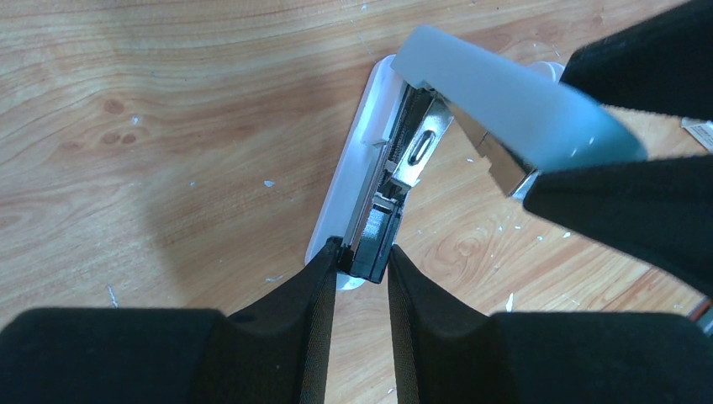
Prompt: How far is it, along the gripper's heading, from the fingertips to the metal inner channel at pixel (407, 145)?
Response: 0.021 metres

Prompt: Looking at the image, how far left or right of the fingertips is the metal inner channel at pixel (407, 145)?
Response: 0.017 metres right

